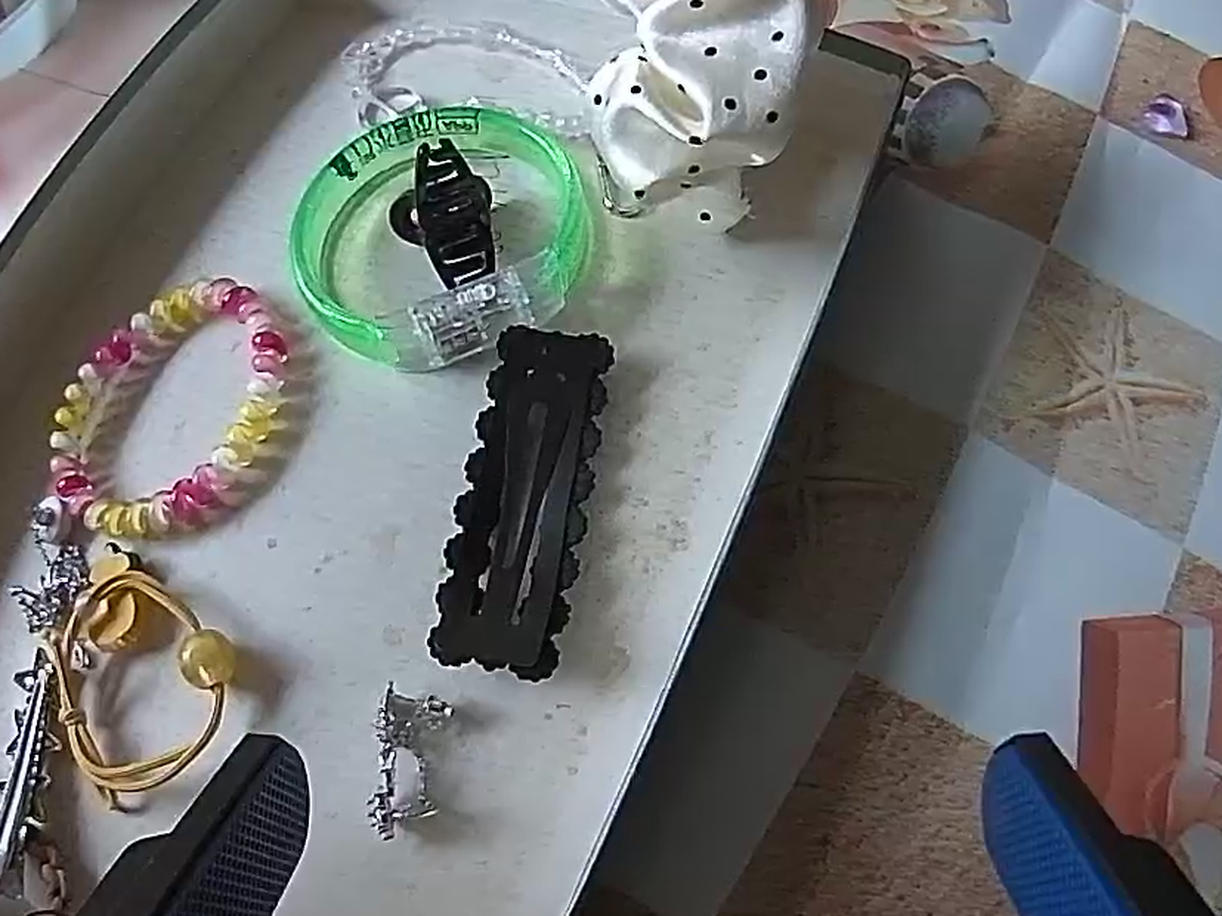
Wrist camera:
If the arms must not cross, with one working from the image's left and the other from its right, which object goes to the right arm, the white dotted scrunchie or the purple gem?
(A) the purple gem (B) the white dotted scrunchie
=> A
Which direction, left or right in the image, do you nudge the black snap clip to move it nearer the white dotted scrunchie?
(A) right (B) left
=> A
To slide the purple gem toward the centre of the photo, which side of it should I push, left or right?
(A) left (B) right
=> B
